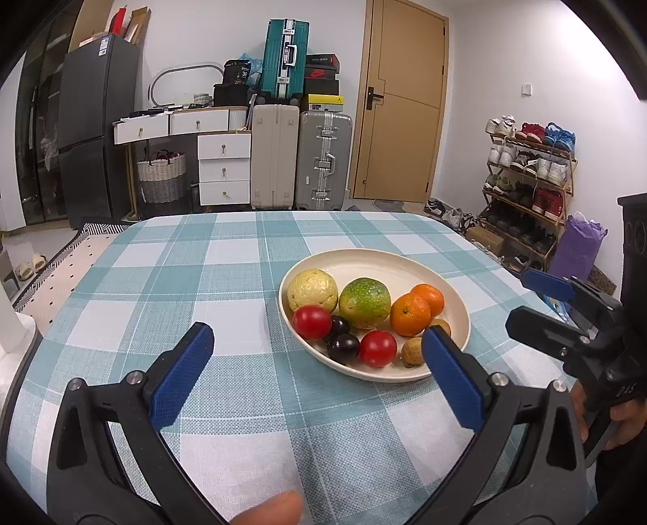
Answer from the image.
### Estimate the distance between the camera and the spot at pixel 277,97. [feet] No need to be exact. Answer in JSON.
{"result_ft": 4}

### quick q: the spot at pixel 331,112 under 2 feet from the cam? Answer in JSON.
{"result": false}

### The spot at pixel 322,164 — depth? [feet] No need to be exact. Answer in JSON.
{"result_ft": 5}

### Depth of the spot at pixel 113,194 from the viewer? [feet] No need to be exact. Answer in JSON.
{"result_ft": 4}

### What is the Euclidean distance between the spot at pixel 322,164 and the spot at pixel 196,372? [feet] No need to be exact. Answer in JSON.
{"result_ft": 5}

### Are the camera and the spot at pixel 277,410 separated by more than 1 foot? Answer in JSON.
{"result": false}

